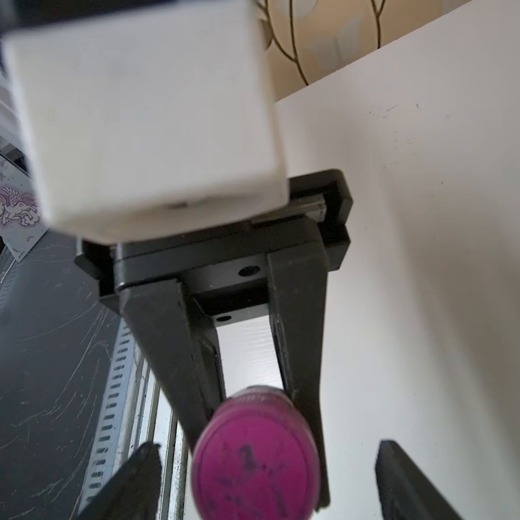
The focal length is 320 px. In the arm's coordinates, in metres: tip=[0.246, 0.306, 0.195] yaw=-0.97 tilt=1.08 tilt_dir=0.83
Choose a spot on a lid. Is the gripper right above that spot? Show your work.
Lid: pixel (256, 489)
Spot straight below the gripper: (263, 464)
Error right in the image: about 0.003 m
Error up in the image: about -0.006 m
Image right, in the arm's axes = (cos(yaw), sin(yaw)) = (cos(-0.97), sin(-0.97)) = (0.565, -0.825)
Image up, in the arm's axes = (-sin(yaw), cos(yaw)) = (0.825, 0.565)
Move = error right * image right + error up * image up = 0.003 * (0.565, -0.825) + (-0.006) * (0.825, 0.565) = (-0.003, -0.006) m
Target = tip + move = (0.246, 0.306) + (-0.003, -0.006) = (0.243, 0.300) m
Distance to move = sqrt((-0.003)^2 + (-0.006)^2) = 0.007 m
Lined up (within 0.02 m)? 0.007 < 0.02, so yes
